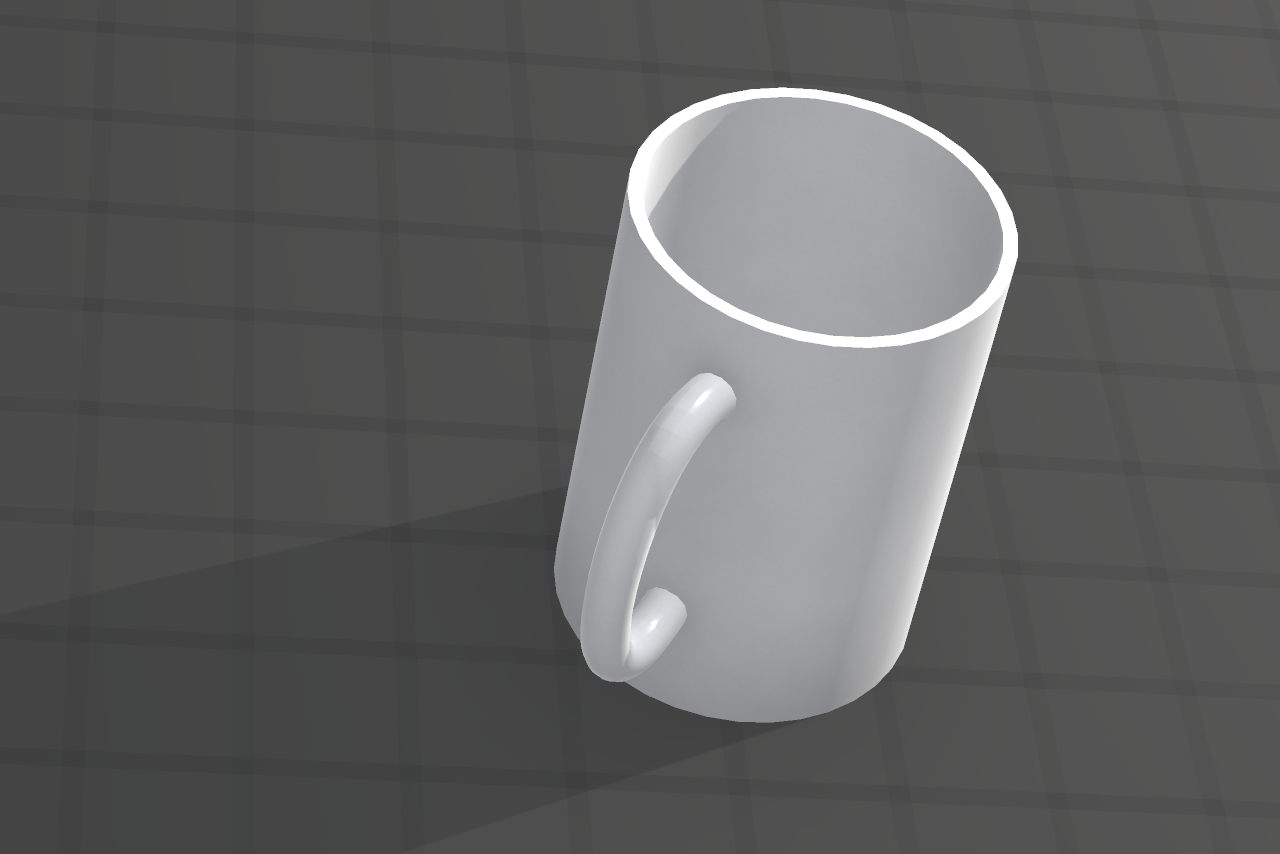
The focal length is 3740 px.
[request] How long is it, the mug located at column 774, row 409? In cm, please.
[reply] 13.2
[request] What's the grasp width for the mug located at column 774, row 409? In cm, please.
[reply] 7.6
